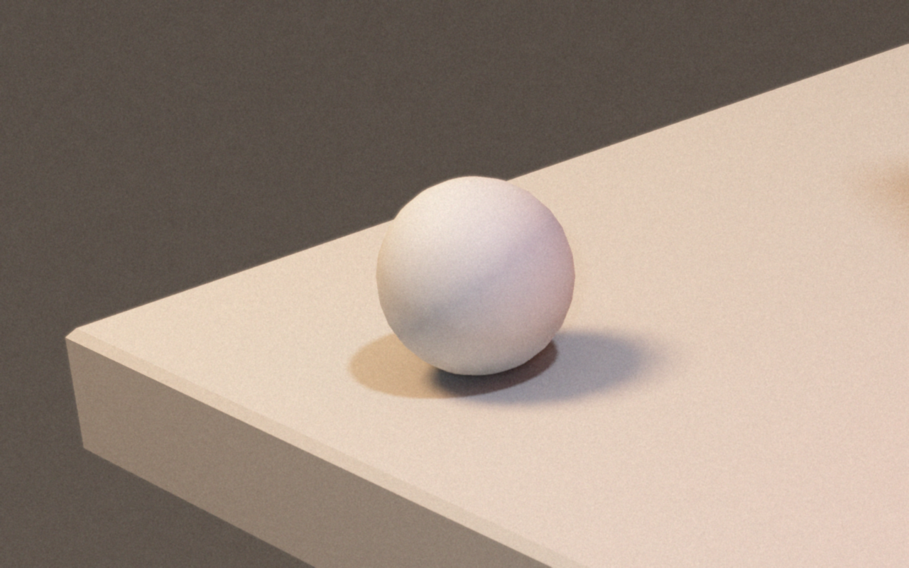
The z-distance from the camera to the ball at <475, 275> is 2.5 ft.
The distance of the ball at <475, 275> from pixel <90, 527> is about 6.8 ft.
The distance separating pixel <0, 356> and pixel <4, 493> is roughly 1.0 ft.
